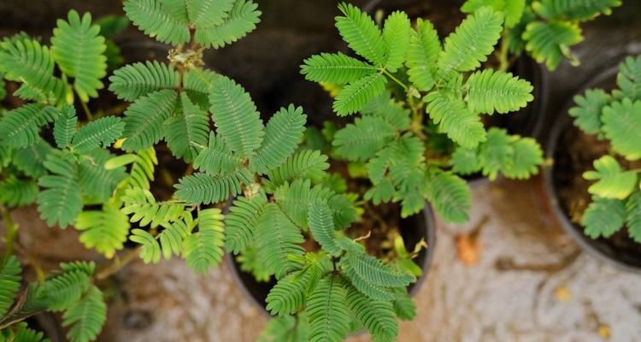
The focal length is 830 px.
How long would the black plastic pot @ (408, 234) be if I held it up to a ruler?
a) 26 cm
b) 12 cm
b
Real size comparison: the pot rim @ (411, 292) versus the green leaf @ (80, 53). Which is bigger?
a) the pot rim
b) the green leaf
a
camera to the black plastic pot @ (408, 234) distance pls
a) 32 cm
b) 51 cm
b
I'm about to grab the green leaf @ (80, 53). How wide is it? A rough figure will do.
3 cm
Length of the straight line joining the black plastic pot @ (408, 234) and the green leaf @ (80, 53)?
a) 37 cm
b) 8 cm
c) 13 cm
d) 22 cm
d
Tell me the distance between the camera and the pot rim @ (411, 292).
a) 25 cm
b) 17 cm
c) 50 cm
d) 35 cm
c
